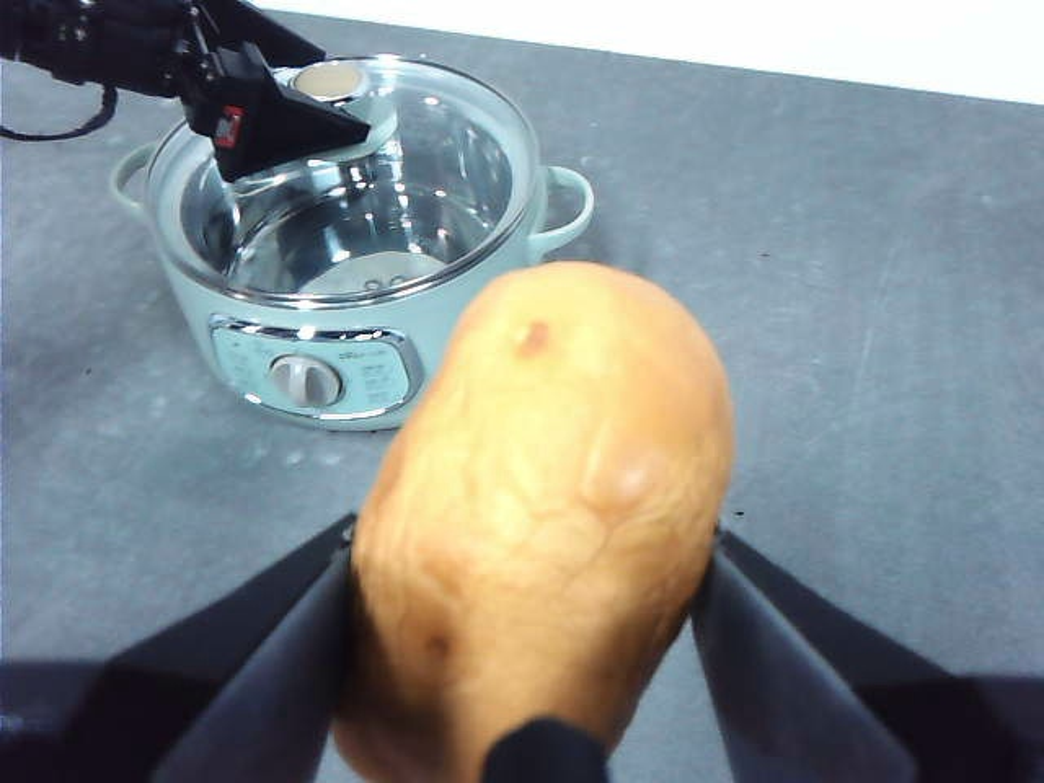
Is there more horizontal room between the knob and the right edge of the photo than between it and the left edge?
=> yes
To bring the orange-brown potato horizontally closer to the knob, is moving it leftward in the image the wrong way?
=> no
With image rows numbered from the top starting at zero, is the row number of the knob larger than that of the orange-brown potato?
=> no
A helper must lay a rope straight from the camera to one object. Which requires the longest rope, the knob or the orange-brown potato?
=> the knob
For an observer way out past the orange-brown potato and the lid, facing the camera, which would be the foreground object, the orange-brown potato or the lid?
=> the lid
